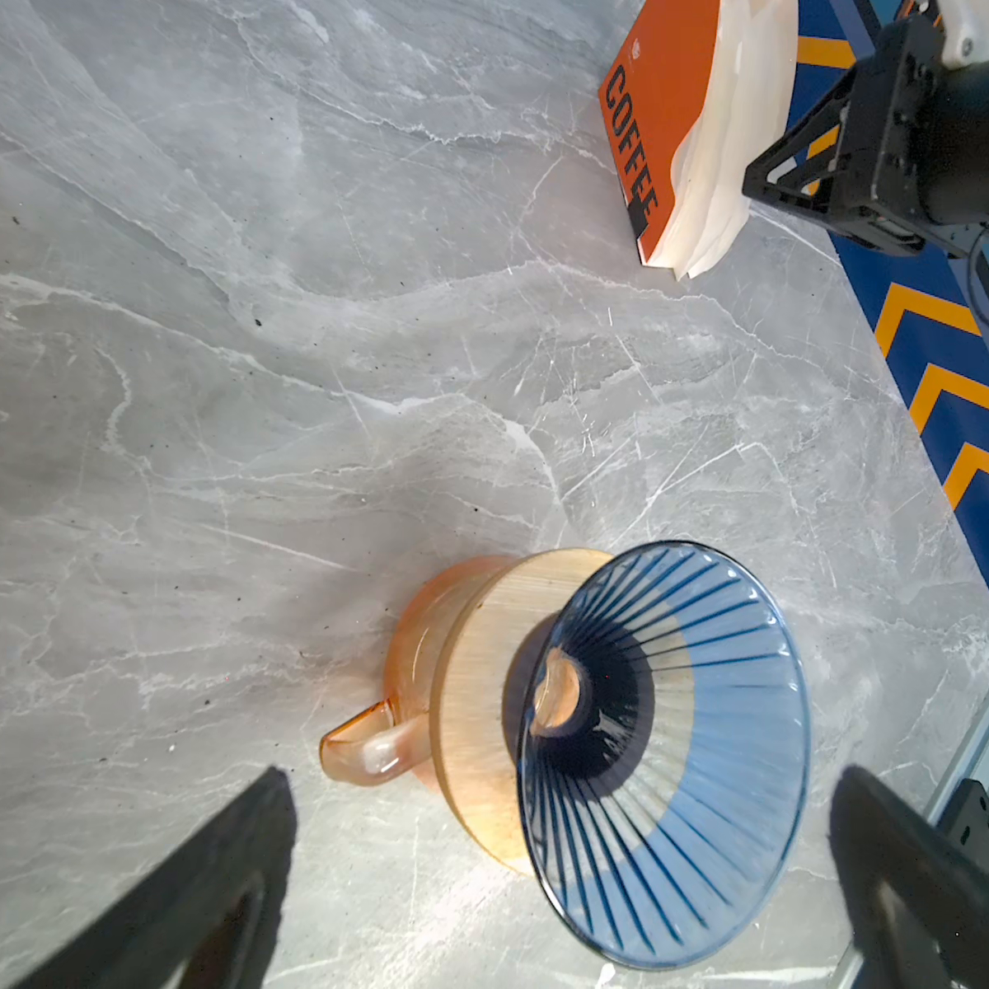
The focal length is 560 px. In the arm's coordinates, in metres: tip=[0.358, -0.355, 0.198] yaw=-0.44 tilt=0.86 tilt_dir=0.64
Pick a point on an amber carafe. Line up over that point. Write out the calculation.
Amber carafe: pixel (413, 663)
Where the gripper would land: (407, 728)
Gap right in the image ≈ 0.010 m
Gap up in the image ≈ 0.018 m
Image right, in the arm's axes = (cos(yaw), sin(yaw)) = (cos(-0.44), sin(-0.44)) = (0.905, -0.426)
Image up, in the arm's axes = (-sin(yaw), cos(yaw)) = (0.426, 0.905)
Move = gap right × image right + gap up × image up = 0.010 × (0.905, -0.426) + 0.018 × (0.426, 0.905) = (0.017, 0.012) m
Target = tip + move = (0.358, -0.355) + (0.017, 0.012) = (0.375, -0.343) m
Distance to move = √(0.017² + 0.012²) = 0.021 m
Already lined up (within 0.02 m)? 0.021 ≥ 0.02, so no
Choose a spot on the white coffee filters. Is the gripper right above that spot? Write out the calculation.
White coffee filters: pixel (725, 137)
Where the gripper would land: (407, 728)
Gap right in the image ≈ 0.151 m
Gap up in the image ≈ 0.281 m
Image right, in the arm's axes = (cos(yaw), sin(yaw)) = (cos(-0.44), sin(-0.44)) = (0.905, -0.426)
Image up, in the arm's axes = (-sin(yaw), cos(yaw)) = (0.426, 0.905)
Move = gap right × image right + gap up × image up = 0.151 × (0.905, -0.426) + 0.281 × (0.426, 0.905) = (0.256, 0.190) m
Target = tip + move = (0.358, -0.355) + (0.256, 0.190) = (0.614, -0.165) m
Distance to move = √(0.256² + 0.190²) = 0.319 m
Lined up (within 0.02 m)? 0.319 ≥ 0.02, so no
